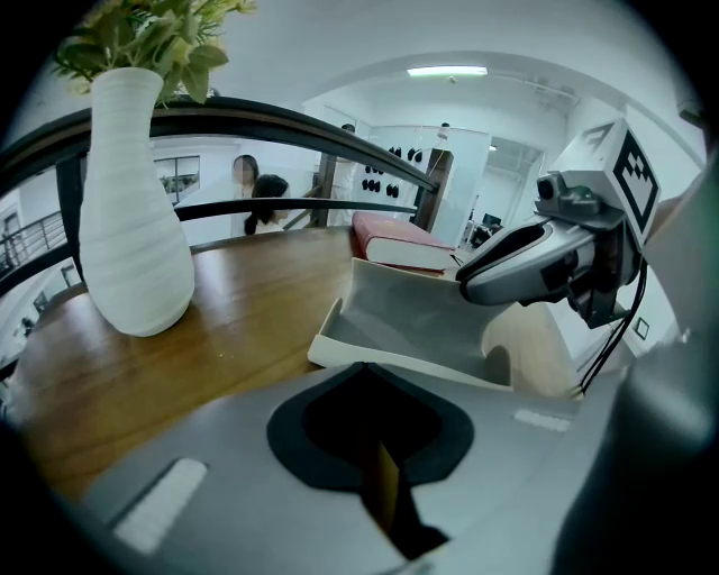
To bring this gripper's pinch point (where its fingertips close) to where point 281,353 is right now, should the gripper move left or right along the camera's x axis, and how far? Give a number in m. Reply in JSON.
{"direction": "left", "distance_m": 0.072}

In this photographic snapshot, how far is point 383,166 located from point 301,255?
59.0 centimetres

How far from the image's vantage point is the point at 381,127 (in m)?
2.95

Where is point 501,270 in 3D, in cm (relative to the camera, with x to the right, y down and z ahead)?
(9.1, -0.9, 9.2)

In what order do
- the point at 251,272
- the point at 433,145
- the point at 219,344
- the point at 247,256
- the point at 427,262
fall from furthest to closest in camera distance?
the point at 433,145 → the point at 427,262 → the point at 247,256 → the point at 251,272 → the point at 219,344

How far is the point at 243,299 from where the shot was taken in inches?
6.27

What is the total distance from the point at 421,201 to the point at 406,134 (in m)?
3.06

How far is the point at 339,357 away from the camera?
0.12m

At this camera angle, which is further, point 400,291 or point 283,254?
point 283,254

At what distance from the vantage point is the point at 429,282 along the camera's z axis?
0.14 meters

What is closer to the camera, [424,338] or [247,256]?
[424,338]

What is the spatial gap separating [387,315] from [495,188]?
20.409 ft

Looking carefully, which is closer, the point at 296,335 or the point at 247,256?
the point at 296,335

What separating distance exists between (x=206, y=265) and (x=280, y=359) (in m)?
0.20

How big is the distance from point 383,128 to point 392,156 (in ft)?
12.28

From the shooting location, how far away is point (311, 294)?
0.626ft

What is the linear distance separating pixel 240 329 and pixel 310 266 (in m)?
0.14

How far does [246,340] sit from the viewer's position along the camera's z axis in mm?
121

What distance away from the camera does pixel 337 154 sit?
44.7 centimetres

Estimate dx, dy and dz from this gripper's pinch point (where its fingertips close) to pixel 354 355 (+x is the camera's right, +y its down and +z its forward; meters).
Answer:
(-0.014, -0.001, 0.010)

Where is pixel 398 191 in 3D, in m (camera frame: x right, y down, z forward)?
(0.751, -1.950, 3.248)

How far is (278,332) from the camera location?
0.447 ft

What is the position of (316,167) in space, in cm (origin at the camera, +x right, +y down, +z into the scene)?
(-61.6, -156.1, 196.4)

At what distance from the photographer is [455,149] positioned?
231.2 centimetres

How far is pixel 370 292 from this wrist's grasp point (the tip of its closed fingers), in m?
0.07

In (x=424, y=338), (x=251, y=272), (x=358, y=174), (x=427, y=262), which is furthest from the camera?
(x=358, y=174)
